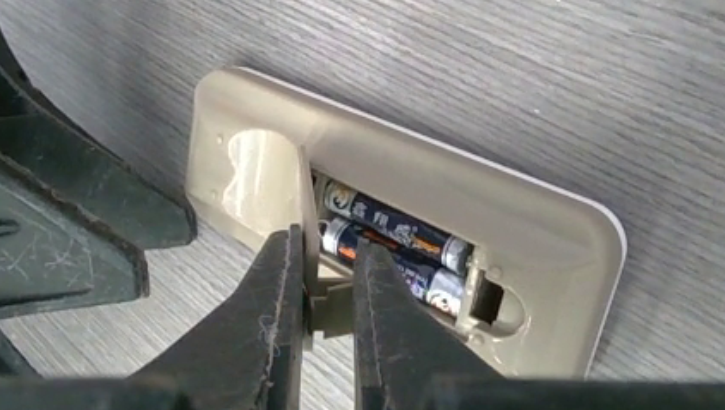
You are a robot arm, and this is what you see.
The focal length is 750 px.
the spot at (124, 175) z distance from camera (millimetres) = 248
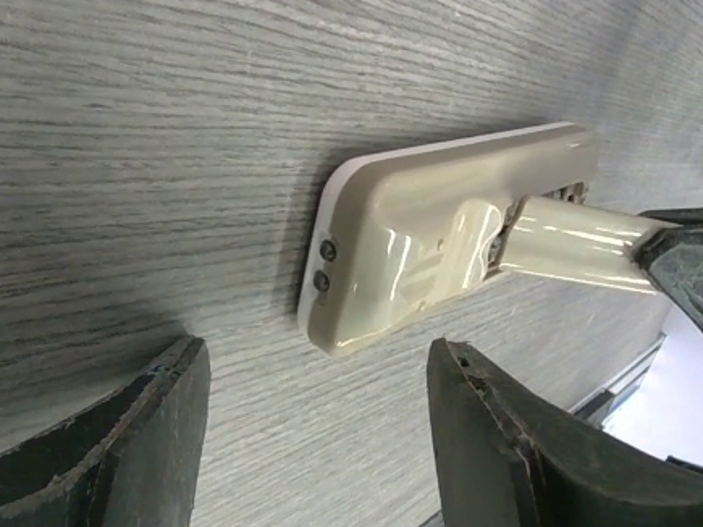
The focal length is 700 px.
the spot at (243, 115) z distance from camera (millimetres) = 130
